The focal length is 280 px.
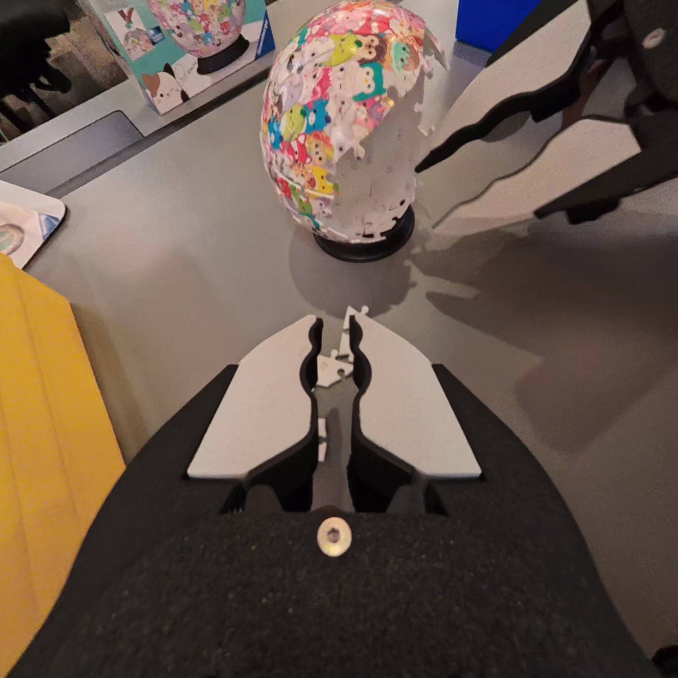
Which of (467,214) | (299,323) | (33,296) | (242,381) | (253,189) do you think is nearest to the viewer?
(242,381)

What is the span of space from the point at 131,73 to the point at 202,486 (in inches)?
19.37

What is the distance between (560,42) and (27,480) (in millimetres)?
313

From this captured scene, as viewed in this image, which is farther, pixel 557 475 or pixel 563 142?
pixel 557 475

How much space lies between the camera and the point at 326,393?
0.660ft

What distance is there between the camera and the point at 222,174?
1.015ft

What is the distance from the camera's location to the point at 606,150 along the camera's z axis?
12.5 cm

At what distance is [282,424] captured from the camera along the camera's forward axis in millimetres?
73

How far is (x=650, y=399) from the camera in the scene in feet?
0.573

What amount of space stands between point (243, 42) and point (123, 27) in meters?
0.142

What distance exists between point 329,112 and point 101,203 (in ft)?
1.036

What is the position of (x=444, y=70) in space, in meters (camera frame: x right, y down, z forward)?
(0.123, -0.313, 0.332)

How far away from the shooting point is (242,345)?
0.735ft

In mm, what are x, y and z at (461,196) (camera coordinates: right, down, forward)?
(111, -128, 256)

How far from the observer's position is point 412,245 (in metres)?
0.242

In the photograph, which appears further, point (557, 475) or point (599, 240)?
point (599, 240)

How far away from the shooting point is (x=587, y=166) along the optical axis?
0.423 feet
